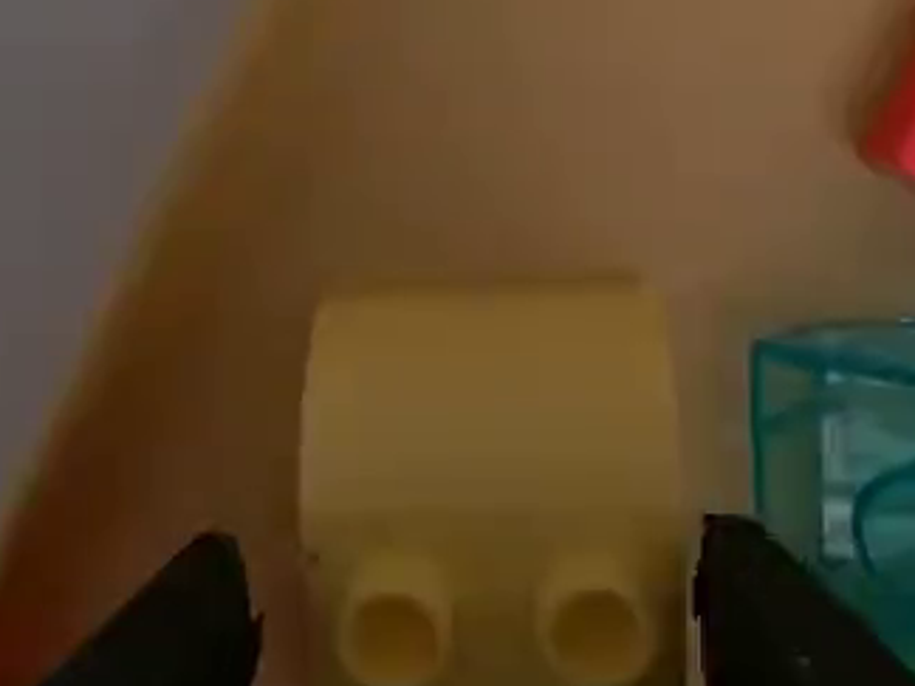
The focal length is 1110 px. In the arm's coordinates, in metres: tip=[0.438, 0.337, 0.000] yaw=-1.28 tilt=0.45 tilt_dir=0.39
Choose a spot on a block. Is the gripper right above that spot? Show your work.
Block: at (495, 526)
Where the gripper would land: (478, 585)
Gap right in the picture ≈ 0.002 m
Gap up in the picture ≈ 0.011 m
Picture right, in the arm's axes = (cos(yaw), sin(yaw)) = (cos(-1.28), sin(-1.28)) = (0.287, -0.958)
Picture up, in the arm's axes = (-sin(yaw), cos(yaw)) = (0.958, 0.287)
Move = gap right × picture right + gap up × picture up = 0.002 × (0.287, -0.958) + 0.011 × (0.958, 0.287) = (0.011, 0.001) m
Goal = tip + move = (0.438, 0.337) + (0.011, 0.001) = (0.449, 0.338) m
Distance to move = √(0.011² + 0.001²) = 0.011 m
Lined up (within 0.02 m)? 0.011 < 0.02, so yes
